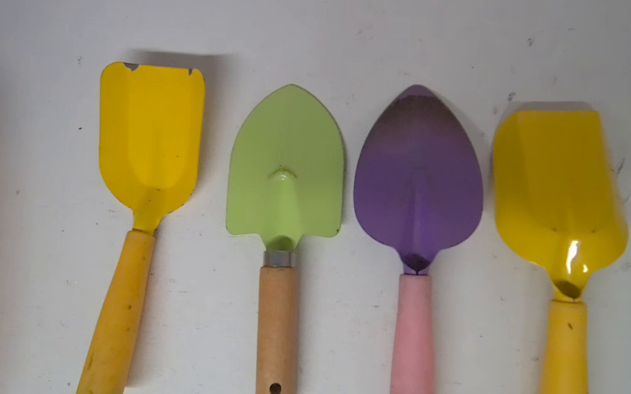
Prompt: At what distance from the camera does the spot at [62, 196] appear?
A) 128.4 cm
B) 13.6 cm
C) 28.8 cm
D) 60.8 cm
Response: C) 28.8 cm

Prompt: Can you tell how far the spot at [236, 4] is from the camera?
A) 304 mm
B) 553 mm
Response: A) 304 mm

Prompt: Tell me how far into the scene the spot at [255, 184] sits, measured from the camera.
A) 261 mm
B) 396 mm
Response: A) 261 mm

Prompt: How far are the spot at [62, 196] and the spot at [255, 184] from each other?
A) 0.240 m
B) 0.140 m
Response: B) 0.140 m

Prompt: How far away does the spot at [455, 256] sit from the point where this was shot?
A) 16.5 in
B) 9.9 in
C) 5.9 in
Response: B) 9.9 in

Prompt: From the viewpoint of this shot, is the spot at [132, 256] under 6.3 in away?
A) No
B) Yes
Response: A) No

